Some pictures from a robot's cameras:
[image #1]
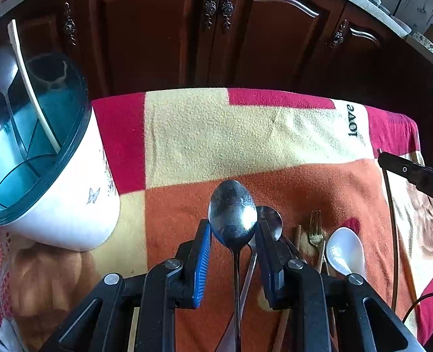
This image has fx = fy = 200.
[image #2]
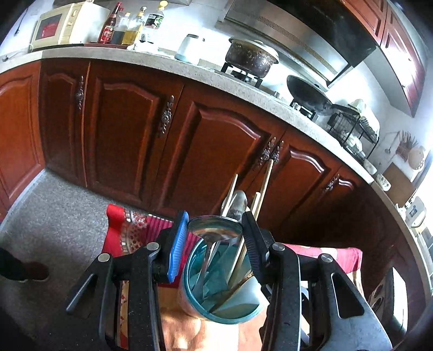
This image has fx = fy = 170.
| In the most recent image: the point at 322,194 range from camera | 78.6cm |
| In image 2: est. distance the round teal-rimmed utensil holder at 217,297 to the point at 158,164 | 59.3cm |
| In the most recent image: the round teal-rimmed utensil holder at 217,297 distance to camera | 17.6cm |
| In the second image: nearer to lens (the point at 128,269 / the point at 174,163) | the point at 128,269 |
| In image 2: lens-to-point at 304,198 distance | 80.6cm |
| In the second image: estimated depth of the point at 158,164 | 67.6cm |
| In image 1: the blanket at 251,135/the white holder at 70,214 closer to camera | the white holder |
